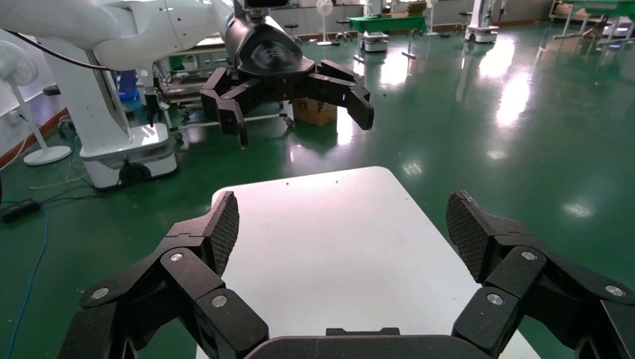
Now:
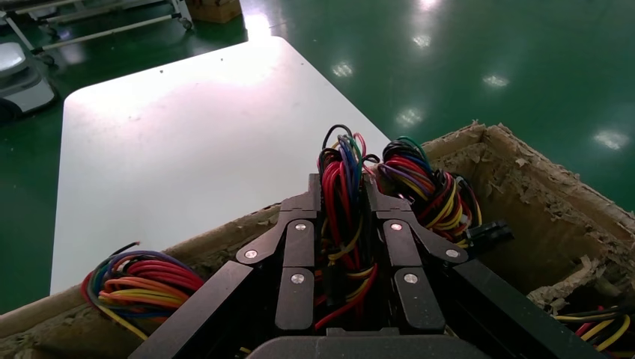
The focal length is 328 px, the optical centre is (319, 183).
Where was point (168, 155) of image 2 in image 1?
[290, 265]
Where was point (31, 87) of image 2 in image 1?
[163, 159]
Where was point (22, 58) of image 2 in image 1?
[166, 137]
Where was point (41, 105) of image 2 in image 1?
[165, 173]
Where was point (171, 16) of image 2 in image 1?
[278, 114]
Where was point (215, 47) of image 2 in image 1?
[311, 146]
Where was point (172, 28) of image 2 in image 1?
[277, 124]
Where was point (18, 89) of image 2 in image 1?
[155, 159]
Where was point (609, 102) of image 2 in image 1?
out of view
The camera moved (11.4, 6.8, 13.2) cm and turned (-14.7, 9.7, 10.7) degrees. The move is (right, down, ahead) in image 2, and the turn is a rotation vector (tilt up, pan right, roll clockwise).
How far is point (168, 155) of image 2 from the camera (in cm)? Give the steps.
Same point in image 1: (290, 265)
Lens distortion: small
Corrected for the turn = (290, 265) rotated by (14.7, -9.7, -10.7) degrees = (243, 190)
Disparity in x = 243 - 168 = 75 px
Pixels from centre = 243 - 319 = -76 px
Depth = (focal length × move right - pixels from centre × move ahead) / disparity = (328 × 11.4 - (-76) × 13.2) / 75 = (3739.2 - (-1003.2)) / 75 = 4742.4 / 75 = 63.2 cm
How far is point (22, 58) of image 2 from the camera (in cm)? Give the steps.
Same point in image 1: (166, 137)
Lens distortion: small
Corrected for the turn = (166, 137) rotated by (14.7, -9.7, -10.7) degrees = (63, 77)
Disparity in x = 63 - 22 = 41 px
Pixels from centre = 63 - 319 = -256 px
Depth = (focal length × move right - pixels from centre × move ahead) / disparity = (328 × 11.4 - (-256) × 13.2) / 41 = (3739.2 - (-3379.2)) / 41 = 7118.4 / 41 = 173.6 cm
